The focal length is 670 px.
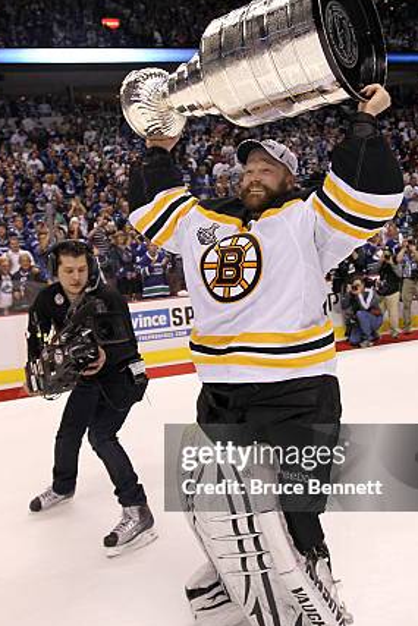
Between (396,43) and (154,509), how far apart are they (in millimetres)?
19693

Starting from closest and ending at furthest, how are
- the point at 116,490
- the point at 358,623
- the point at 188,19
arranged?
the point at 358,623 → the point at 116,490 → the point at 188,19

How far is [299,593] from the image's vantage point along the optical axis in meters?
1.95

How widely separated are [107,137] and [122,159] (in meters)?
1.89

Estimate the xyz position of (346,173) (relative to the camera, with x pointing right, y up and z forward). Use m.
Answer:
(0.37, 0.37, 1.78)

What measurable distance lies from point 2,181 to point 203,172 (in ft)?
12.3

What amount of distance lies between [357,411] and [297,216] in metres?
3.53

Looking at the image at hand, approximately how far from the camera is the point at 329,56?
5.72 ft

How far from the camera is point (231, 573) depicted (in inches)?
78.5

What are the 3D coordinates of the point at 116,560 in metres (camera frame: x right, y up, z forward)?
(-0.43, -1.16, 3.12)

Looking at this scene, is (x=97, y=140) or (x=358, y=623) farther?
(x=97, y=140)

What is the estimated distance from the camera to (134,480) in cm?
330

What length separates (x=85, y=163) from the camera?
1359 centimetres

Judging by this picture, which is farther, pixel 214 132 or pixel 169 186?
pixel 214 132

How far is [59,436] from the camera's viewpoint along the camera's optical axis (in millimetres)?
3560

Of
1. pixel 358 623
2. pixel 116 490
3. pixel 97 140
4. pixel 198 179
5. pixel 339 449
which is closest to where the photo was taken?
pixel 358 623

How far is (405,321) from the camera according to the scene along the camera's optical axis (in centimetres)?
895

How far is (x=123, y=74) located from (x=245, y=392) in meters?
17.1

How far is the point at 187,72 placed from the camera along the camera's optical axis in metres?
2.17

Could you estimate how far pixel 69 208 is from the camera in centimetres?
1061

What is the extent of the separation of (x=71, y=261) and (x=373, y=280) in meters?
5.97

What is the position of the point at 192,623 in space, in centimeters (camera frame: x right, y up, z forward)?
(-6, -120, 256)

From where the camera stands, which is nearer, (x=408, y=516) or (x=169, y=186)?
(x=169, y=186)
